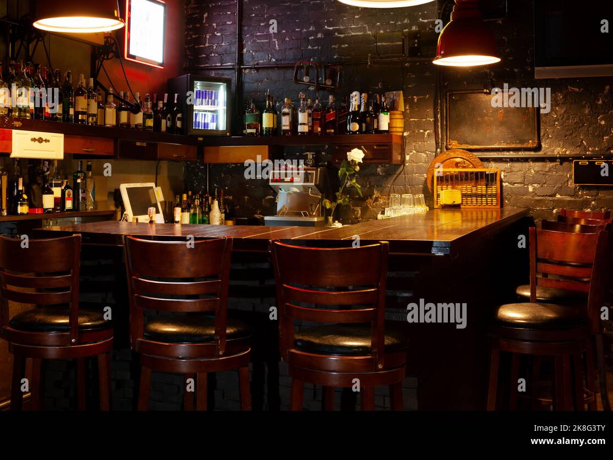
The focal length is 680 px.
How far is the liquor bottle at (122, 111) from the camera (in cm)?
566.0
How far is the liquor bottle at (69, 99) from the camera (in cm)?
494.1
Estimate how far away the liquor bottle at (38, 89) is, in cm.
471.1
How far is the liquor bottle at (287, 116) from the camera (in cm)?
652.3
